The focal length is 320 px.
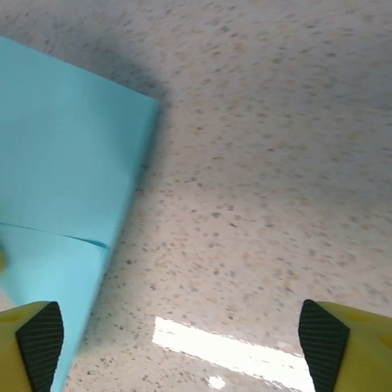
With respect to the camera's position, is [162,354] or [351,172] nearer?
[351,172]

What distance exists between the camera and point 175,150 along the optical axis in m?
0.207

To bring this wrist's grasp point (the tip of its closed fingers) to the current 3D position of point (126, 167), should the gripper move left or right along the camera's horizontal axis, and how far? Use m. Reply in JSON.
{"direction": "left", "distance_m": 0.038}

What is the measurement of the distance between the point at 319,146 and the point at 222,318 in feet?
0.370

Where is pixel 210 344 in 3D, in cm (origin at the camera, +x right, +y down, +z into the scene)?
(0.8, 9.0, 19.3)

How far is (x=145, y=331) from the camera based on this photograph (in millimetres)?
210

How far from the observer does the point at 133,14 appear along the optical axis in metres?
0.223

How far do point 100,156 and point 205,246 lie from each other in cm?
8.4

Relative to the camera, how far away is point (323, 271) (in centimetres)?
17.1

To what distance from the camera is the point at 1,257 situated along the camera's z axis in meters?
0.176

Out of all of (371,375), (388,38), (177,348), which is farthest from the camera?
(177,348)

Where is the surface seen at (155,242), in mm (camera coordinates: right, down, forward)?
(-27, 31, 210)

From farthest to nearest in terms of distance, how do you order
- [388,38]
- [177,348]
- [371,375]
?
[177,348]
[388,38]
[371,375]

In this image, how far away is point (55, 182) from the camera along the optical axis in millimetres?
182

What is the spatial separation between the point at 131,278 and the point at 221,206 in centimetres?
8.1

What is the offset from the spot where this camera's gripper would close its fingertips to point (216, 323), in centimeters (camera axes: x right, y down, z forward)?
(1.6, 4.1, 9.9)

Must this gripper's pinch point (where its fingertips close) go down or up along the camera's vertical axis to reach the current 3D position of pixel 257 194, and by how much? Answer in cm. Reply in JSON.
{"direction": "up", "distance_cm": 3.6}

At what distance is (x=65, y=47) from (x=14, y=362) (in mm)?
246

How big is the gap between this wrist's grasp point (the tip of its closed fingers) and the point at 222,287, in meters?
0.103

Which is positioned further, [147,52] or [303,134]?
[147,52]

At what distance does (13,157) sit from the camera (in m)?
0.174

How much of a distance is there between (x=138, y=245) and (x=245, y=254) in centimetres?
7.3

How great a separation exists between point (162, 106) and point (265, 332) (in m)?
0.153

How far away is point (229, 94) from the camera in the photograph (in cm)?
19.5

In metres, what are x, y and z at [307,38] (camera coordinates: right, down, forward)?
(0.061, -0.086, 0.179)

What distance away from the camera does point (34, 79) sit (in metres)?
0.172

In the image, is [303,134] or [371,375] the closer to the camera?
[371,375]
